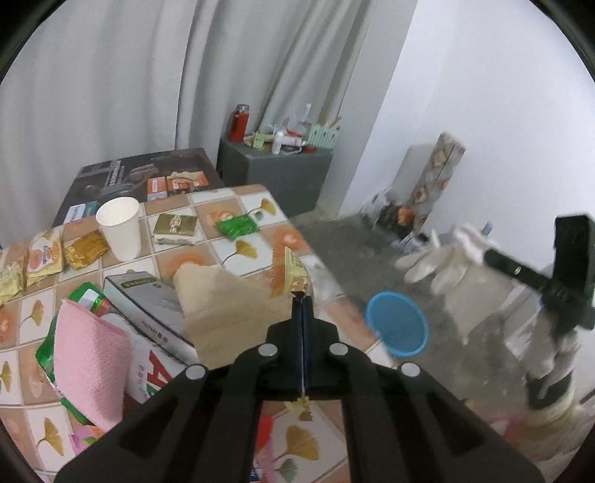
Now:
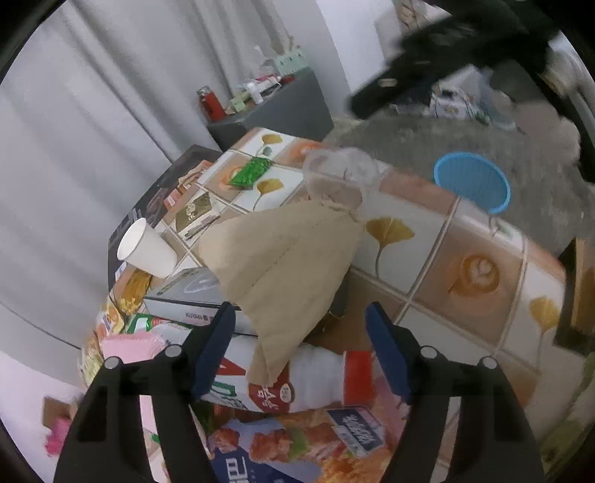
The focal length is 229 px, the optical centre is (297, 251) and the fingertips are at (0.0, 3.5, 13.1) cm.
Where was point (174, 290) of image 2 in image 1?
[137, 292]
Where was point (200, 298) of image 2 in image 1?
[162, 317]
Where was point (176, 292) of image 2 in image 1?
[140, 296]
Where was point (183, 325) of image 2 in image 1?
[134, 327]
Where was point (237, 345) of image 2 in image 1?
[170, 361]
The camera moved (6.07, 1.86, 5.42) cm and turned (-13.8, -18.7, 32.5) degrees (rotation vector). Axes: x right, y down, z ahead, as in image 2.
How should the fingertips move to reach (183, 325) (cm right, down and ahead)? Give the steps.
In image 1: (134, 327)
Lens distortion: noticeable, but triangulation still works here
Corrected for the turn = (134, 327) rotated by (13.8, 18.7, -32.5) degrees = (270, 308)
Parallax in x = 270 − 183 = 87 px
Pixels from centre = 270 − 297 = -27 px
Depth = (focal length × move right − pixels from centre × move ahead) ÷ parallax = (229 × 6.07 − (-27) × 5.42) ÷ 87 = (1390.03 − (-146.34)) ÷ 87 = 1536.37 ÷ 87 = 17.7 cm
Right of the camera ≈ -10.1 cm
Down from the camera ≈ 6.6 cm
From the fingertips = (right, down, depth) − fingertips = (-10.1, 6.6, 17.7) − (0.0, 3.5, 13.1) = (-10.1, 3.1, 4.6) cm
Would closing now pinch that exact spot? no
